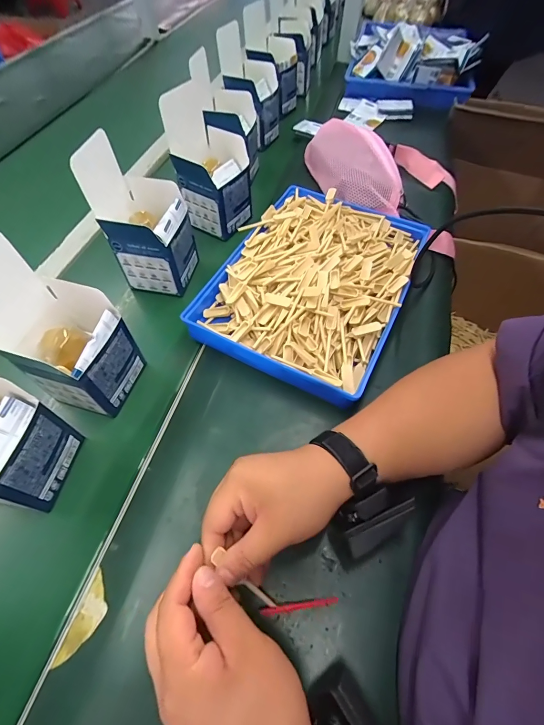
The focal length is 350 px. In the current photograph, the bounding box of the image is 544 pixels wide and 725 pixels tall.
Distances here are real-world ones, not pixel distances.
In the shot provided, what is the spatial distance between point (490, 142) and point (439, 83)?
0.577 feet

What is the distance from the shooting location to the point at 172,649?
0.721 feet

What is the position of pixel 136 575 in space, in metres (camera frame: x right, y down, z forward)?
(-0.125, 0.195, 0.324)

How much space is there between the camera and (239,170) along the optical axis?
1.724 feet

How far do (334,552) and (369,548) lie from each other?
33mm

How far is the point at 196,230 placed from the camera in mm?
571

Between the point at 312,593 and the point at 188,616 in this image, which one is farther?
the point at 312,593

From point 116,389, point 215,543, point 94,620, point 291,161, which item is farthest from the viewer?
point 291,161

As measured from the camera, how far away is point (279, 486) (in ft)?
0.915

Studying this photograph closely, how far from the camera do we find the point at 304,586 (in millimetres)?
321

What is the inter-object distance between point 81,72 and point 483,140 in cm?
111.8

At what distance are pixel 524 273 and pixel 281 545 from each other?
0.895 m

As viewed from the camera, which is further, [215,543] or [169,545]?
[169,545]

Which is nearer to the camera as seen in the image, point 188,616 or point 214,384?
point 188,616

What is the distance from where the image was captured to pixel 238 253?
485mm

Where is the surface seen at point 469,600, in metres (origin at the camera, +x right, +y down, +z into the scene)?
(0.141, 0.170, 0.255)

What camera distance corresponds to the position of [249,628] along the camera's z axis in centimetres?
23.7

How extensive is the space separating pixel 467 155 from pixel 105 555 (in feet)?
3.548

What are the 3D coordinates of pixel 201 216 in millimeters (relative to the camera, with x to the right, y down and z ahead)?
(-111, -230, 541)

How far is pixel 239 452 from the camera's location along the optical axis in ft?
1.241

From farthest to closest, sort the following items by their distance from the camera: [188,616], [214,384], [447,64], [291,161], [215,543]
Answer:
[447,64] > [291,161] > [214,384] > [215,543] > [188,616]

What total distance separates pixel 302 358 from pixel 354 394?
6.9 centimetres

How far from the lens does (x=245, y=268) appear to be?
1.516 ft
